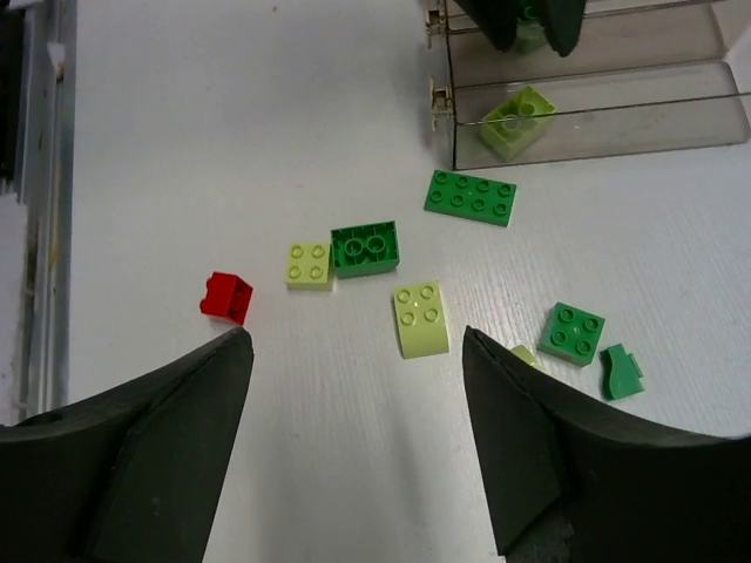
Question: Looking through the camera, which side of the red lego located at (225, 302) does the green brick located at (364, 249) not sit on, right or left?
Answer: left

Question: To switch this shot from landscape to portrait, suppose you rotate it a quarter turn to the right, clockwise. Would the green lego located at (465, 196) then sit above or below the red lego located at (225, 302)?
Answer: below

